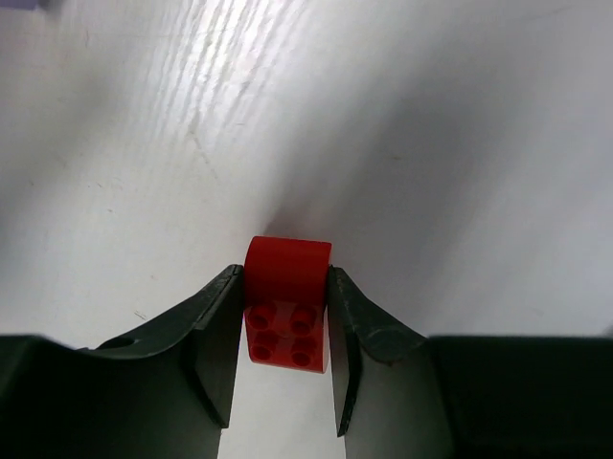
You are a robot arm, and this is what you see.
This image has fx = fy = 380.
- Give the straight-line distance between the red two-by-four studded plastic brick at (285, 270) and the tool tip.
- 0.4 inches
